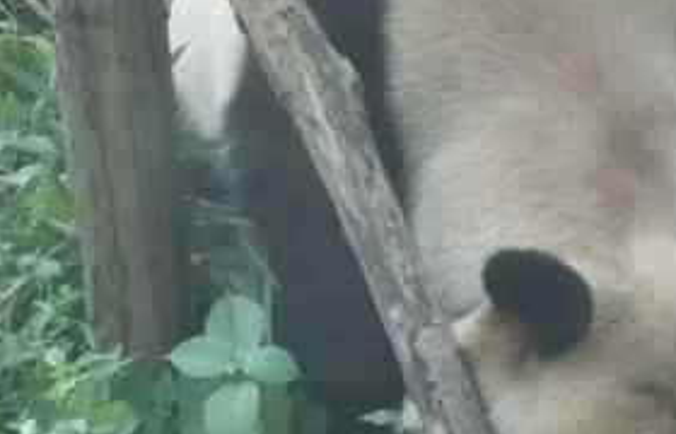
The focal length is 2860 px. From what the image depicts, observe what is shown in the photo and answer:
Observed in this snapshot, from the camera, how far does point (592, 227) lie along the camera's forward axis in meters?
4.89

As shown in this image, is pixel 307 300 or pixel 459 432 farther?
pixel 307 300

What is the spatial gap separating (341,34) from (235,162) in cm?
34

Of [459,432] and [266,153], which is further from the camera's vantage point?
[266,153]

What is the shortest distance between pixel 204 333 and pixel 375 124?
1.66ft

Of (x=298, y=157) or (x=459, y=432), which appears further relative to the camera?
(x=298, y=157)

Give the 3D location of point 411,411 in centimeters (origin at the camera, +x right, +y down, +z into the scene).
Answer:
(12, 33, 481)

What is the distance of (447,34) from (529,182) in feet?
1.32

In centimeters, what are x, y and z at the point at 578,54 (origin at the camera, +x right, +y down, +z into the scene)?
(43, -29, 514)

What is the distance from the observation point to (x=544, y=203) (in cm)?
494

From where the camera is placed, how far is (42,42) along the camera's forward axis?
636 cm

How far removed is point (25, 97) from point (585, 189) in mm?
1752

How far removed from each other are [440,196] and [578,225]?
344 millimetres

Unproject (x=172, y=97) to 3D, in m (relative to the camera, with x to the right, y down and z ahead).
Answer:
(-0.30, -0.22, 5.28)

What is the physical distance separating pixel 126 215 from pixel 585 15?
0.91 metres

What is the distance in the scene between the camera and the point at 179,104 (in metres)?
5.99

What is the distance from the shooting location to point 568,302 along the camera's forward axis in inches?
183

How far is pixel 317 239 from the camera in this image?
5325 millimetres

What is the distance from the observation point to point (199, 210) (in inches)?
216

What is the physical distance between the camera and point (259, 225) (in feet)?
17.8

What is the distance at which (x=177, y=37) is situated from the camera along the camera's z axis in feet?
20.3
